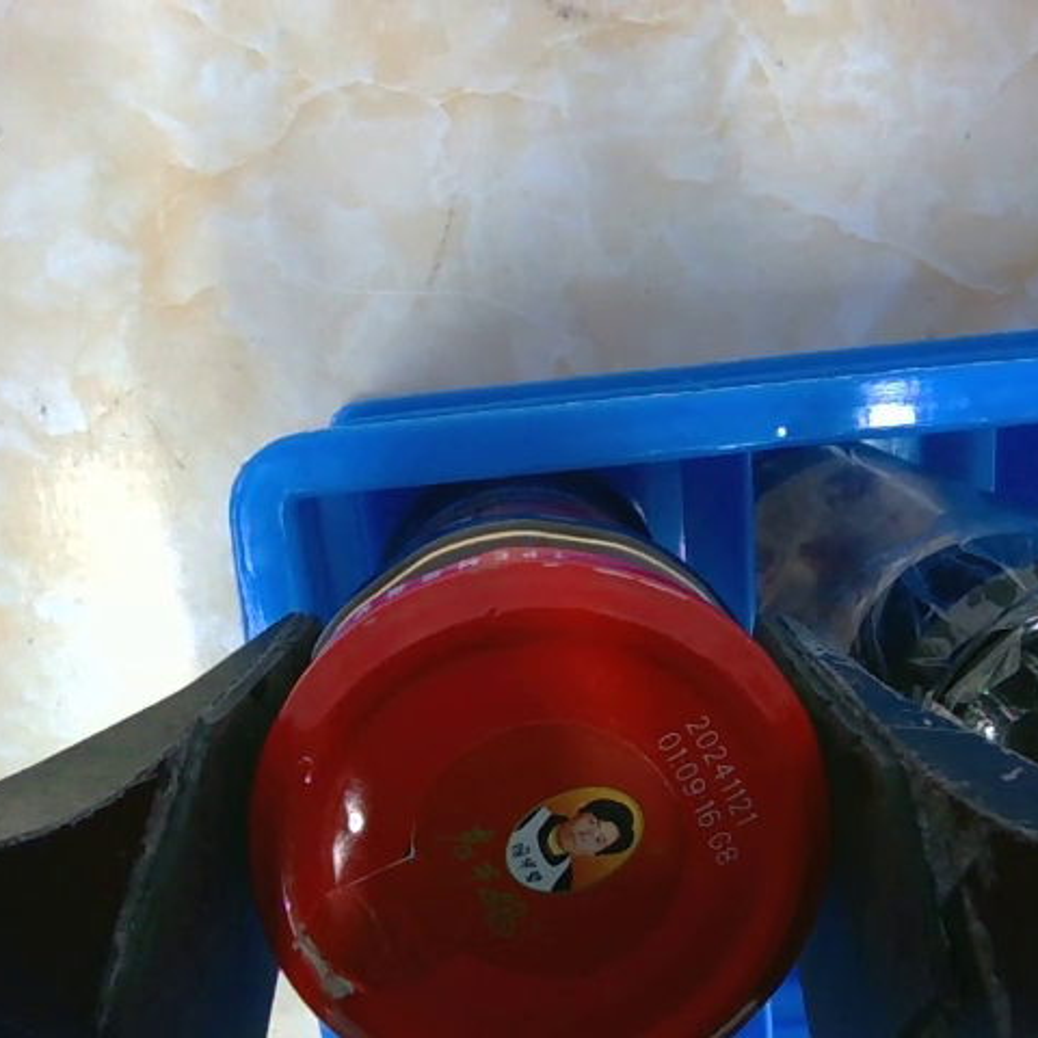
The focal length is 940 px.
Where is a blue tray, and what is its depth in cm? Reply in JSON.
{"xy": [1030, 409], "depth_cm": 15.3}
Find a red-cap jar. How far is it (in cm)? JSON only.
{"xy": [539, 801], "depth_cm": 10.3}
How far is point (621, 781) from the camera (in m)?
0.103
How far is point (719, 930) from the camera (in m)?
0.106
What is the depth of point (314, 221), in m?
0.220
